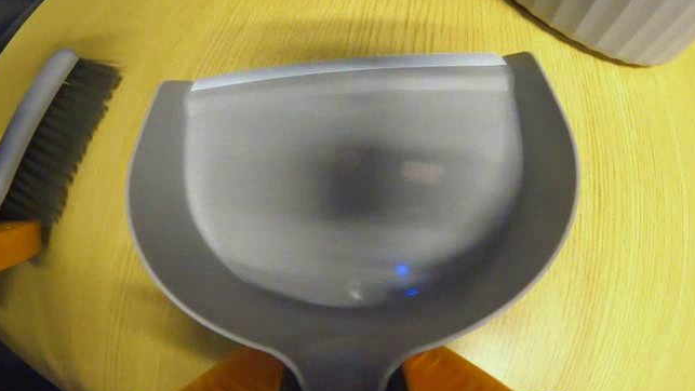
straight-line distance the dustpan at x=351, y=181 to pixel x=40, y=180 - 199 mm.
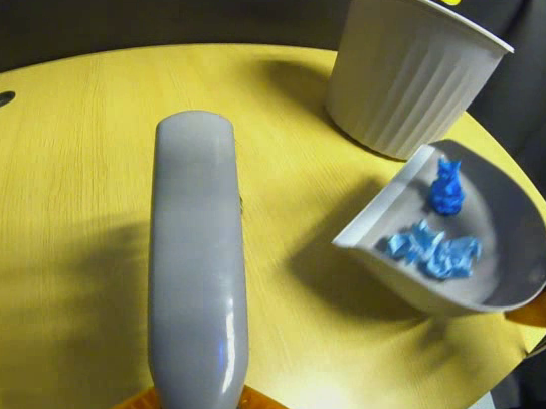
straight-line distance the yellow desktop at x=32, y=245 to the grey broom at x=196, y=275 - 151 mm.
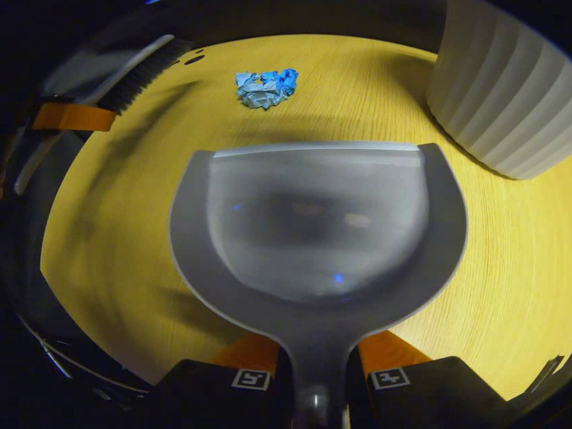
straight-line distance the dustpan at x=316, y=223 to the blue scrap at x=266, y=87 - 164 mm.
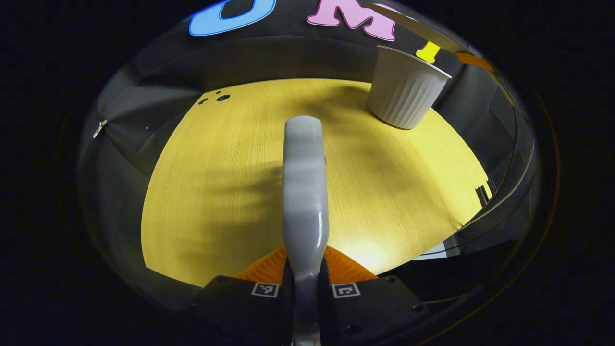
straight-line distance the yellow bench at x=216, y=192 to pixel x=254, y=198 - 80 mm.
